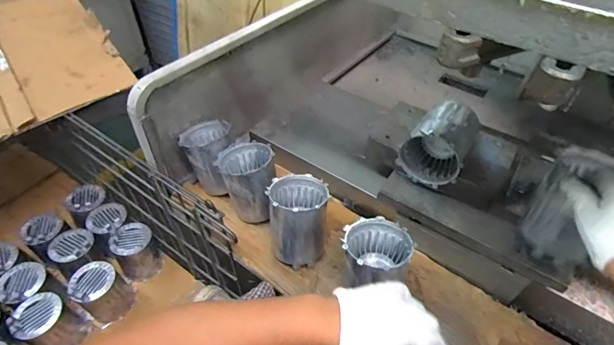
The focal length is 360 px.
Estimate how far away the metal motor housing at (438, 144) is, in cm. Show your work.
Edges: (460, 103), (416, 182)
True size: about 14.5 cm
Apparent size = sqrt((460 - 416)^2 + (182 - 103)^2) = 90 px
Depth = focal length * true size / apparent size = 360 * 14.5 / 90 = 58.0 cm
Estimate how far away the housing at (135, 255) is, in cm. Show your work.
Edges: (123, 225), (150, 278)
True size: about 14.2 cm
Apparent size = sqrt((150 - 123)^2 + (278 - 225)^2) = 59 px
Depth = focal length * true size / apparent size = 360 * 14.2 / 59 = 86.6 cm
